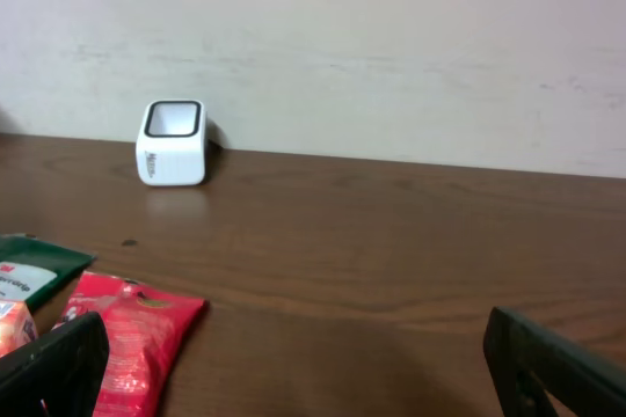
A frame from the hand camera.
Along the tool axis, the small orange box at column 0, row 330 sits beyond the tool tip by 11.0 centimeters.
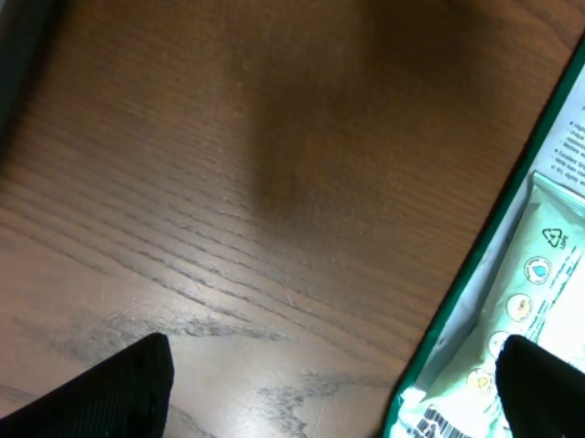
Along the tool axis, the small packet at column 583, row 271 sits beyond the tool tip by 8.5 centimeters.
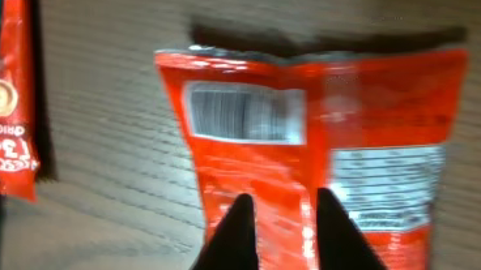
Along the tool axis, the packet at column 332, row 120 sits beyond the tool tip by 6.9 centimeters.
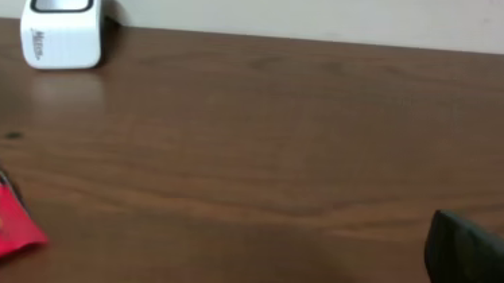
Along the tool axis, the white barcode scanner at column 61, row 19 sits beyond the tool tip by 39.6 centimeters.
